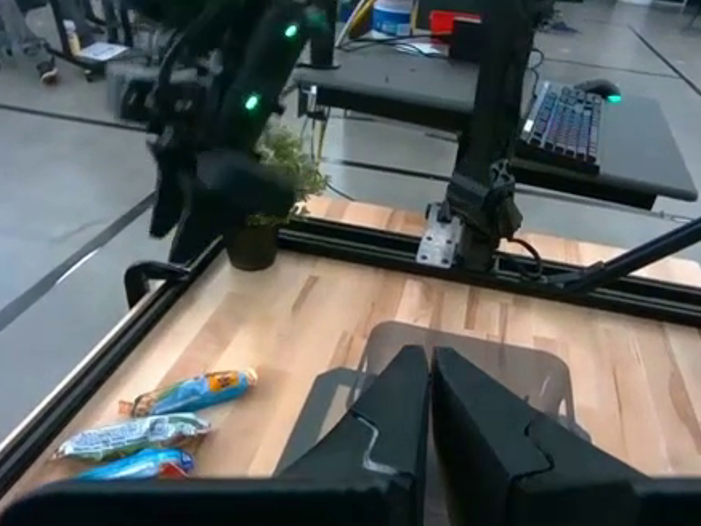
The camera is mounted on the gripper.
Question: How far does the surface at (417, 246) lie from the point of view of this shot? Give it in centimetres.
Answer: 77.4

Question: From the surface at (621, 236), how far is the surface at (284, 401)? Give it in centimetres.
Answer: 205.2

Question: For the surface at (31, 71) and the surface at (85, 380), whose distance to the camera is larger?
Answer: surface at (31, 71)

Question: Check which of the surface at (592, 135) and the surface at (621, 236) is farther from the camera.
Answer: surface at (621, 236)

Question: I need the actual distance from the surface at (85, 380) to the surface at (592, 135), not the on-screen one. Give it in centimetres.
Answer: 92.5

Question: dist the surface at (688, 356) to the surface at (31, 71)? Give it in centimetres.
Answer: 464.7

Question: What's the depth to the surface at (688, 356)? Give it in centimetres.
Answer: 61.8

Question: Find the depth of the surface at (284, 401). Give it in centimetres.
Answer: 54.0

